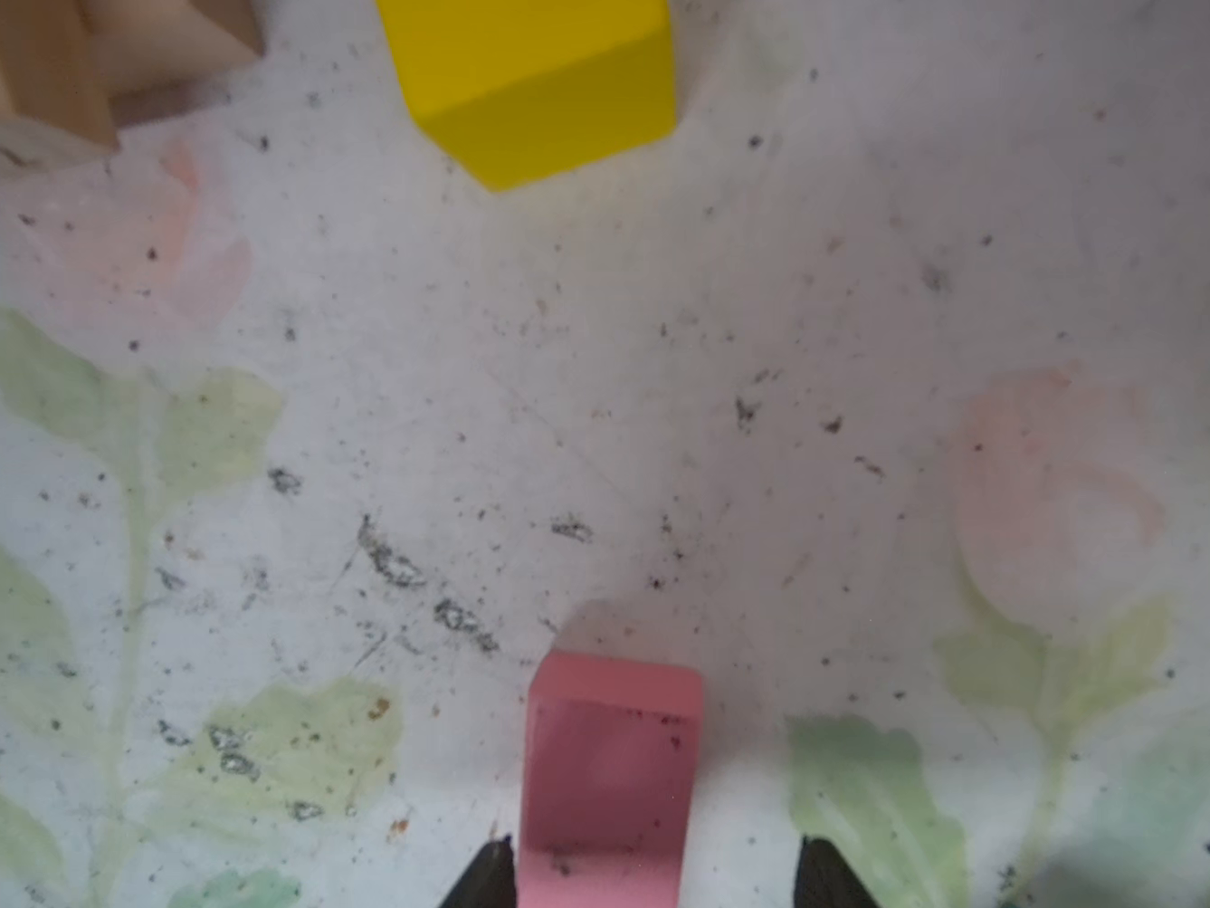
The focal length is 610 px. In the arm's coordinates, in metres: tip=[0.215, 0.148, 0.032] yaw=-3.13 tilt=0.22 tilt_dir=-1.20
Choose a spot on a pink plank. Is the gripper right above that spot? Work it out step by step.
Pink plank: pixel (614, 716)
Spot straight below the gripper: (652, 837)
Offset right in the picture ≈ -0.006 m
Offset up in the picture ≈ 0.020 m
Picture right, in the arm's axes = (cos(yaw), sin(yaw)) = (cos(-3.13), sin(-3.13)) = (-1.000, -0.012)
Picture up, in the arm's axes = (-sin(yaw), cos(yaw)) = (0.012, -1.000)
Move = offset right × picture right + offset up × picture up = -0.006 × (-1.000, -0.012) + 0.020 × (0.012, -1.000) = (0.006, -0.020) m
Target = tip + move = (0.215, 0.148) + (0.006, -0.020) = (0.221, 0.128) m
Distance to move = √(0.006² + (-0.020)²) = 0.021 m
Lined up (within 0.02 m)? 0.021 ≥ 0.02, so no
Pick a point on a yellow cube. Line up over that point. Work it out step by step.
Yellow cube: pixel (530, 45)
Spot straight below the gripper: (652, 837)
Offset right in the picture ≈ -0.012 m
Offset up in the picture ≈ 0.102 m
Picture right, in the arm's axes = (cos(yaw), sin(yaw)) = (cos(-3.13), sin(-3.13)) = (-1.000, -0.012)
Picture up, in the arm's axes = (-sin(yaw), cos(yaw)) = (0.012, -1.000)
Move = offset right × picture right + offset up × picture up = -0.012 × (-1.000, -0.012) + 0.102 × (0.012, -1.000) = (0.013, -0.102) m
Target = tip + move = (0.215, 0.148) + (0.013, -0.102) = (0.228, 0.046) m
Distance to move = √(0.013² + (-0.102)²) = 0.103 m
Lined up to begin with (within 0.02 m)? 0.103 ≥ 0.02, so no
